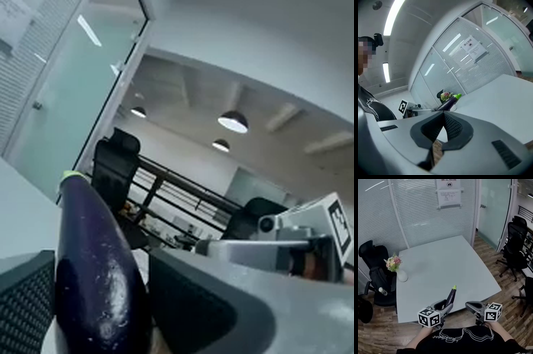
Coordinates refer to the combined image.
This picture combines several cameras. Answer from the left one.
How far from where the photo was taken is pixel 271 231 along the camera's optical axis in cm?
25.3

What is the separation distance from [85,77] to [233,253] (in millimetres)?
2053

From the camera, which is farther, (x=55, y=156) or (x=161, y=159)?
(x=161, y=159)

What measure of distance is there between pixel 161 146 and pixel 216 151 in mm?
1280

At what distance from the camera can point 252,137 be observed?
562.9cm

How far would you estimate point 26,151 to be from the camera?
176.1 centimetres

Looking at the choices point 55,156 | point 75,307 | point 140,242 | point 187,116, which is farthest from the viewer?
point 187,116

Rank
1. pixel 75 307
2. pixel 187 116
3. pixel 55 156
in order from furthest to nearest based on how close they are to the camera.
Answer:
pixel 187 116 > pixel 55 156 > pixel 75 307

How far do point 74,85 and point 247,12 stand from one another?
79.99 inches

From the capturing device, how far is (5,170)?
67.2cm

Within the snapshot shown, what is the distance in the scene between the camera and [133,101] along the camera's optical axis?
499.8cm

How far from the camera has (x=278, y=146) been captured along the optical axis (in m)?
5.624

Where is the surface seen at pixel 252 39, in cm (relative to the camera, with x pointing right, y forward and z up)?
(84.8, 204.1, 136.1)

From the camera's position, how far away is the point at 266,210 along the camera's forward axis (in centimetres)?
172.7

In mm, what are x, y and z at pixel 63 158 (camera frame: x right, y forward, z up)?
(-1127, 1964, 171)

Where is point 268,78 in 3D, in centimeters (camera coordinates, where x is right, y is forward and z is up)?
(92.4, 203.1, 91.3)

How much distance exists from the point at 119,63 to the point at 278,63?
5.276 ft

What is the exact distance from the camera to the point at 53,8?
864 mm

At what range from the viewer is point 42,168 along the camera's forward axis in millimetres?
1906

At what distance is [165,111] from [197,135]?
92.4cm

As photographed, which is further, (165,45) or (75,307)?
(165,45)

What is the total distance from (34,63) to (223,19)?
2.033 metres

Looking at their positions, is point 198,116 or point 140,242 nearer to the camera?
point 140,242
